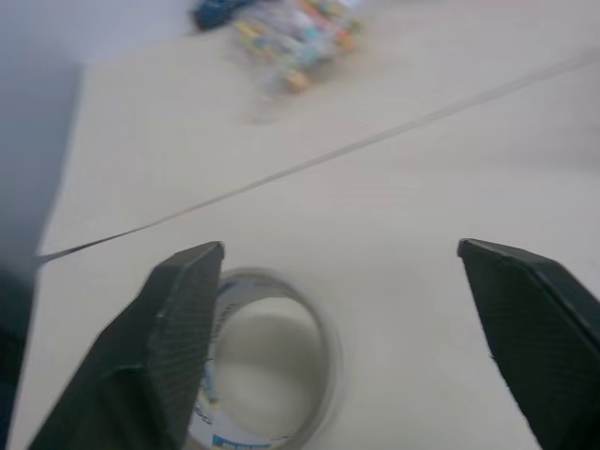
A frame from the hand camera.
distance from camera to point <514, 372> ... 7.7 centimeters
camera-to-point <552, 343> distance ... 6.5 centimeters
point <561, 322> to point <514, 372> dist ... 2.0 centimeters
distance camera to point <517, 360> ... 7.5 centimeters
point <577, 345> camera depth ... 6.0 centimeters
point <514, 321> depth estimate ... 7.6 centimeters
